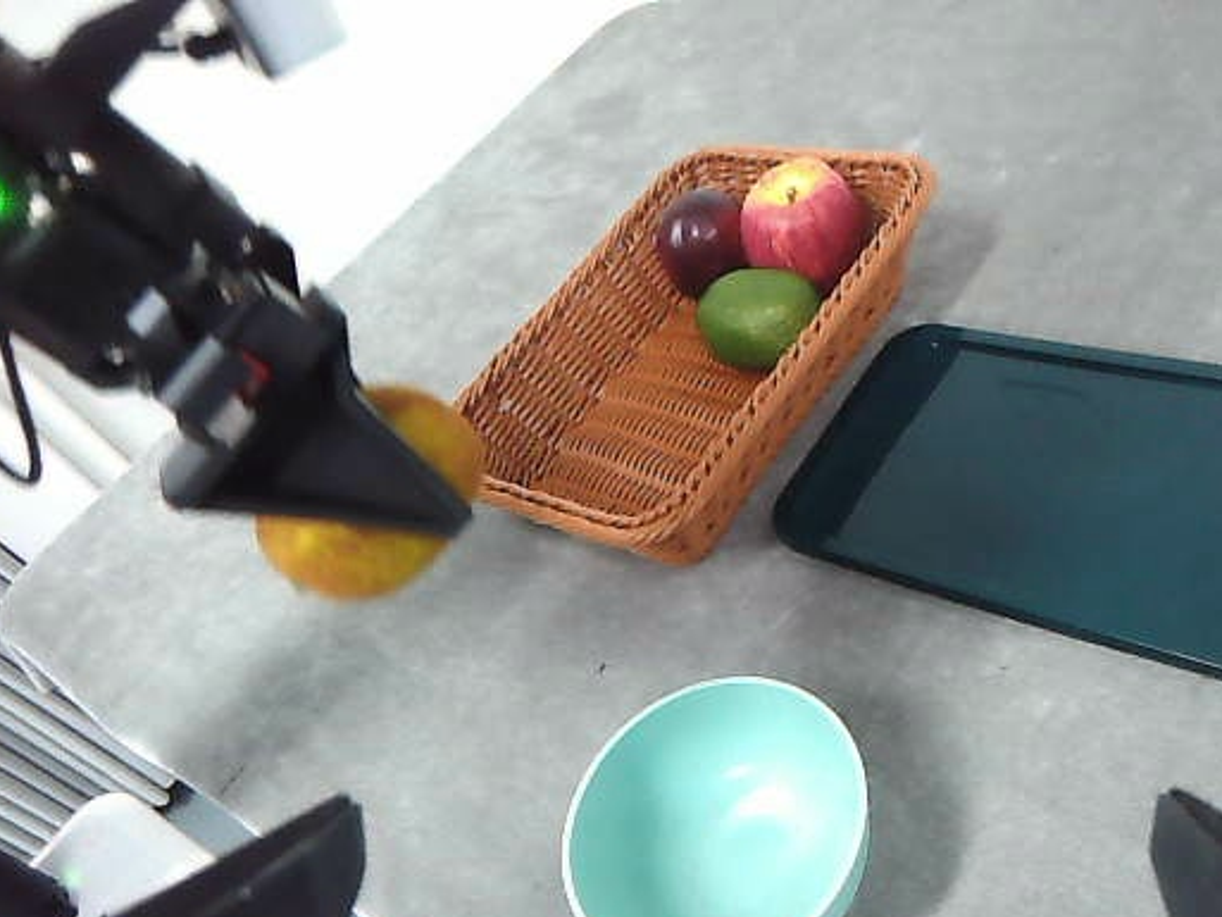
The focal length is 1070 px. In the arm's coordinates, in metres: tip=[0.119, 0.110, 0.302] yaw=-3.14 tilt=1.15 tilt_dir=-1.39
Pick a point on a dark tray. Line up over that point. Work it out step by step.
Dark tray: at (1185, 513)
Going straight down, the gripper lands: below the picture
Error right in the picture: about 0.096 m
Error up in the picture: about 0.279 m
Picture right, in the arm's axes = (cos(yaw), sin(yaw)) = (cos(-3.14), sin(-3.14)) = (-1.000, -0.002)
Picture up, in the arm's axes = (-sin(yaw), cos(yaw)) = (0.002, -1.000)
Move = error right * picture right + error up * picture up = 0.096 * (-1.000, -0.002) + 0.279 * (0.002, -1.000) = (-0.095, -0.279) m
Target = tip + move = (0.119, 0.110) + (-0.095, -0.279) = (0.024, -0.169) m
Length of the move = sqrt((-0.095)^2 + (-0.279)^2) = 0.295 m
Lined up to begin with (within 0.02 m)? 0.295 >= 0.02, so no
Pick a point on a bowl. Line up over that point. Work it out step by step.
Bowl: at (715, 832)
Going straight down, the gripper lands: below the picture
Error right in the picture: about -0.121 m
Error up in the picture: about 0.160 m
Picture right, in the arm's axes = (cos(yaw), sin(yaw)) = (cos(-3.14), sin(-3.14)) = (-1.000, -0.002)
Picture up, in the arm's axes = (-sin(yaw), cos(yaw)) = (0.002, -1.000)
Move = error right * picture right + error up * picture up = -0.121 * (-1.000, -0.002) + 0.160 * (0.002, -1.000) = (0.121, -0.160) m
Target = tip + move = (0.119, 0.110) + (0.121, -0.160) = (0.240, -0.050) m
Length of the move = sqrt(0.121^2 + (-0.160)^2) = 0.201 m
Lined up to begin with (within 0.02 m)? 0.201 >= 0.02, so no
